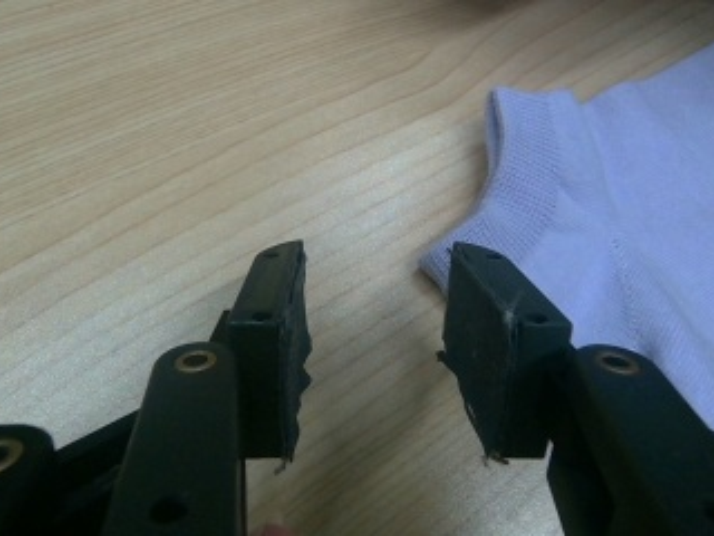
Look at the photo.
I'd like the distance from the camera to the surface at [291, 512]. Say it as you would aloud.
four inches
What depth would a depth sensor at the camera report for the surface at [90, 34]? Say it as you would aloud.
six inches
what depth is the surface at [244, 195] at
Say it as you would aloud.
five inches
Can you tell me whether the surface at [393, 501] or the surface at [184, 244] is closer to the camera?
the surface at [393, 501]
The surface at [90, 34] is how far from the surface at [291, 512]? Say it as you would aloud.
six inches
